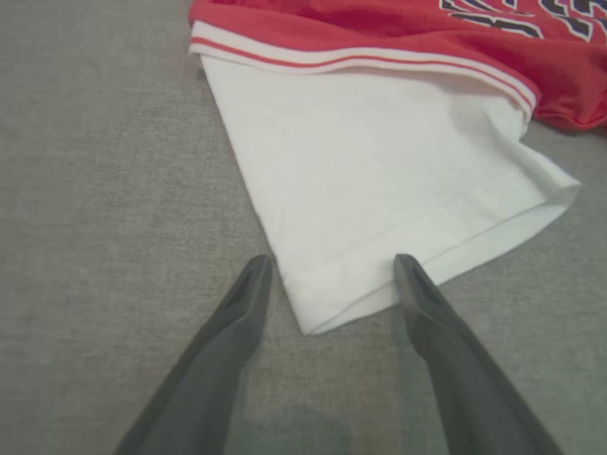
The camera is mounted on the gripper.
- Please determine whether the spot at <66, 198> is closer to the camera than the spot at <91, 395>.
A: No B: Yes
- A
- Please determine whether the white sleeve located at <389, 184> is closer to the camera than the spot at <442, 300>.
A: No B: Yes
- A
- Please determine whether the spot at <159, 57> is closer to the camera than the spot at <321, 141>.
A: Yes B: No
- B
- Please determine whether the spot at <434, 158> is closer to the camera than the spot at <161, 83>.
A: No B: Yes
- B
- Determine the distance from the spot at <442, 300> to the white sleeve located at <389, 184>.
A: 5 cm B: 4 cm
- A
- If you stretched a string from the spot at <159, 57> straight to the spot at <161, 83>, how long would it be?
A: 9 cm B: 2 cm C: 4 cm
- B
